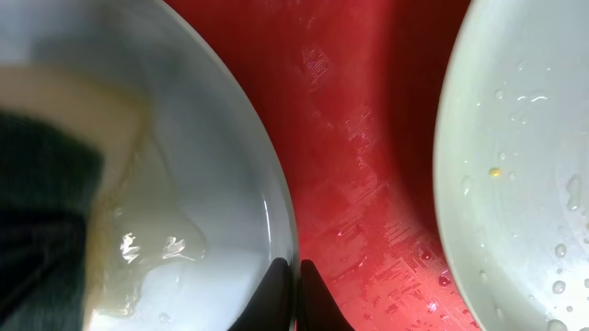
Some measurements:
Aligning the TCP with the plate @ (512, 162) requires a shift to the right.
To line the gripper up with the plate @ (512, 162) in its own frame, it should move 0.067 m to the right and 0.034 m up.
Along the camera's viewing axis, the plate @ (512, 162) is 0.090 m out.
